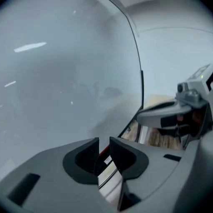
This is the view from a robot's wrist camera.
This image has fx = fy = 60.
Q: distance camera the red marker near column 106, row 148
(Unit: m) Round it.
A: 0.22 m
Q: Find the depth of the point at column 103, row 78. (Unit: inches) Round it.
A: 6 in
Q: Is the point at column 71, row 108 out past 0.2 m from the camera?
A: nope
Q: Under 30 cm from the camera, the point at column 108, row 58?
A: yep
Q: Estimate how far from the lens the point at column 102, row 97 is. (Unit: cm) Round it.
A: 17 cm
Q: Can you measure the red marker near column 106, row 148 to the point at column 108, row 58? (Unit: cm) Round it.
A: 31 cm
